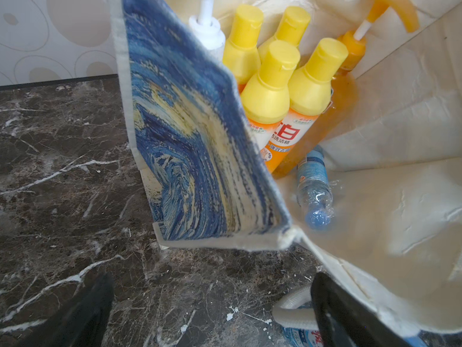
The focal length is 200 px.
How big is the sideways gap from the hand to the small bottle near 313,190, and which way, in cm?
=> Right: 15.4cm.
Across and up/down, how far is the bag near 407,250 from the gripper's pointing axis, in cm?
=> Right: 20.3cm, then down: 7.2cm.
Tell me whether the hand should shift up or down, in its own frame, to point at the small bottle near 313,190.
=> Down.
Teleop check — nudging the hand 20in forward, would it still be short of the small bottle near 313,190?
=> No.
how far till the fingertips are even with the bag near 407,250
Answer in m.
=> 0.085m.
